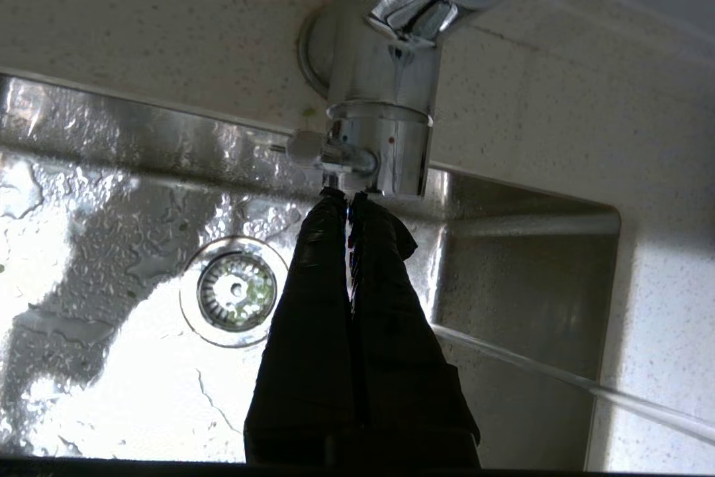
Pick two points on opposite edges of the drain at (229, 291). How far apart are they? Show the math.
True span ~ 11.4 cm
Endpoints: (212, 343), (247, 238)
Span in the image = sqrt((247 - 212)**2 + (343 - 238)**2) = 111 px
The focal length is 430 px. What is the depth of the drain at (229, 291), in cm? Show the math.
Distance = focal length * true span / span in the image = 430 * 11.4 / 111 = 44.2 cm
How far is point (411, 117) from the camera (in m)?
0.17
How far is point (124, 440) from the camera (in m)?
0.43
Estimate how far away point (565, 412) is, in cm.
35.1
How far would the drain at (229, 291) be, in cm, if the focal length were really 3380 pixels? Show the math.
Distance = focal length * true span / span in the image = 3380 * 11.4 / 111 = 347.1 cm
